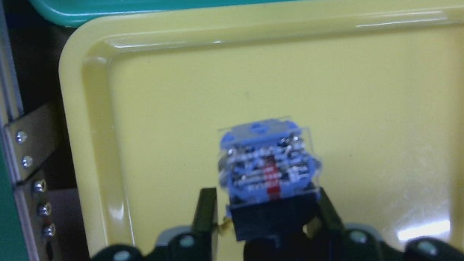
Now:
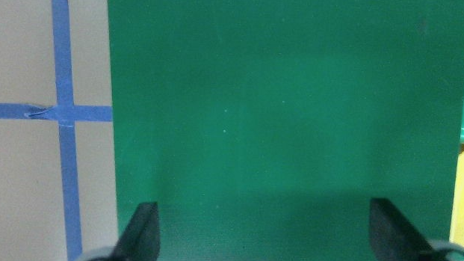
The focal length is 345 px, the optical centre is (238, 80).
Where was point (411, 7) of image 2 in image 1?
out of view
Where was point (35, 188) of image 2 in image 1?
out of view
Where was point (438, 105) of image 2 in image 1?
out of view
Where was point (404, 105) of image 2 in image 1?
out of view
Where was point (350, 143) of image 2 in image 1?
out of view
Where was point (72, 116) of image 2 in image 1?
out of view
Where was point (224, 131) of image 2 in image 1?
out of view
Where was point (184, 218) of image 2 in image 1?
out of view
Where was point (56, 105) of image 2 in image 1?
out of view
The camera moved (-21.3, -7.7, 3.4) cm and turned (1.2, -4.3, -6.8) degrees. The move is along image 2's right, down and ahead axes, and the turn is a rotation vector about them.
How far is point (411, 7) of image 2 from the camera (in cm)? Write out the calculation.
In image 1: out of view, so can't triangulate
Depth ≈ 14.3 cm
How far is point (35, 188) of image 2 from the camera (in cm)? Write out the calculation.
In image 1: out of view, so can't triangulate
Depth ≈ 22.3 cm
